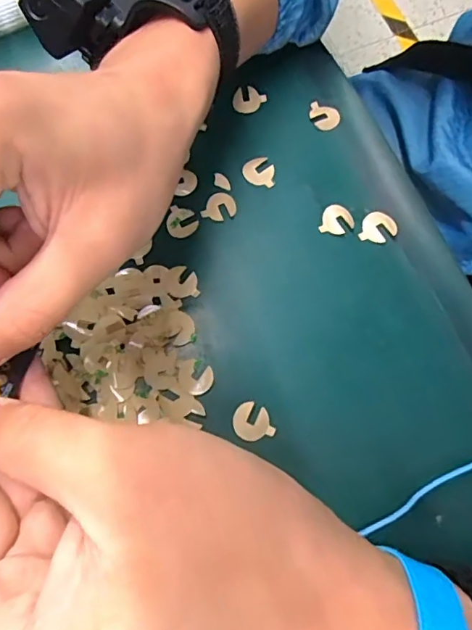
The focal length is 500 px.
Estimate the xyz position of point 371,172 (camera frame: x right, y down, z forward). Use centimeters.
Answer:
(7.7, -8.2, 28.8)

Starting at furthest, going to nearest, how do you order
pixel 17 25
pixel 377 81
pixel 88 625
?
1. pixel 377 81
2. pixel 17 25
3. pixel 88 625

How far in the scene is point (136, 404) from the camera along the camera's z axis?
0.821ft

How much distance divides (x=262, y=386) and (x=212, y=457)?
11.6cm

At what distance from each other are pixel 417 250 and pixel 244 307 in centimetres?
9.9

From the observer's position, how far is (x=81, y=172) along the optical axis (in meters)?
0.147

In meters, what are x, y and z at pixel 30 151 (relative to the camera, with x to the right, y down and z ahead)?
(-0.059, -0.047, 0.133)

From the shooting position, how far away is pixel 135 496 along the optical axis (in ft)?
0.434

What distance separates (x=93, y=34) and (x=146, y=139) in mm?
97

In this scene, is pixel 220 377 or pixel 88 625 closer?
pixel 88 625

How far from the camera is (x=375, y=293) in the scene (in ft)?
0.905

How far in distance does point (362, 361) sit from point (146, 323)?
0.111 m

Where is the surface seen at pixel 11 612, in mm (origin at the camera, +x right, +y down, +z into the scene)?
(-54, 70, 123)

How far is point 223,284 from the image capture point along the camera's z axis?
0.890ft

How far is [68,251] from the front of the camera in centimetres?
15.5

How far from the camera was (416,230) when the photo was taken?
28.3cm

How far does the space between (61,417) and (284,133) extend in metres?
0.217

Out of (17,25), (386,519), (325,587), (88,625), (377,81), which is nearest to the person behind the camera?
(88,625)

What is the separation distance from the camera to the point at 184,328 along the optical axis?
0.857 ft

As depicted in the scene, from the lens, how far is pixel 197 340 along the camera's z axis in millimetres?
262

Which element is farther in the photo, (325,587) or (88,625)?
(325,587)
